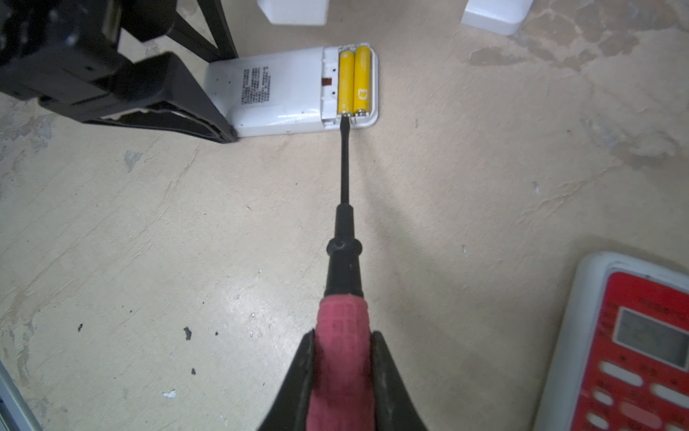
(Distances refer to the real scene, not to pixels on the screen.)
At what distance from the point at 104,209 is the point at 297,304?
0.582 ft

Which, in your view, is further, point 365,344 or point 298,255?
point 298,255

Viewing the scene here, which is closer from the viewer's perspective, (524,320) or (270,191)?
(524,320)

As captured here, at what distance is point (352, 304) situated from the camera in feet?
0.278

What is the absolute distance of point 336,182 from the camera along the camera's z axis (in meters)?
0.163

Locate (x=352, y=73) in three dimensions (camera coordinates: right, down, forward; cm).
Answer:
(0.8, -8.6, 16.1)

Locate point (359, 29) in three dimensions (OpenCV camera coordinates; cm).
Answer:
(1.4, -12.8, 18.1)

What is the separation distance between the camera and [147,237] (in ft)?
0.599

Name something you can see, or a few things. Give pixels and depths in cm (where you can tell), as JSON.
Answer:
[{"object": "screwdriver", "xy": [344, 179]}, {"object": "white remote control", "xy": [275, 90], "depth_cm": 16.4}]

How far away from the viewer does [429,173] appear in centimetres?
15.3

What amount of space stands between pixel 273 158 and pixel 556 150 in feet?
0.585

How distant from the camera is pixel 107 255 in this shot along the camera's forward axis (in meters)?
0.186

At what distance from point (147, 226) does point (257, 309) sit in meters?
0.109

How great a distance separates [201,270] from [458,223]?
0.172 m

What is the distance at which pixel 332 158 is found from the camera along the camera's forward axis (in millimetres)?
166

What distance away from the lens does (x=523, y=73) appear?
0.153 metres

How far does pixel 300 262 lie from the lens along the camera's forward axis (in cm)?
15.8

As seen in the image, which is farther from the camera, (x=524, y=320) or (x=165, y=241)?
(x=165, y=241)
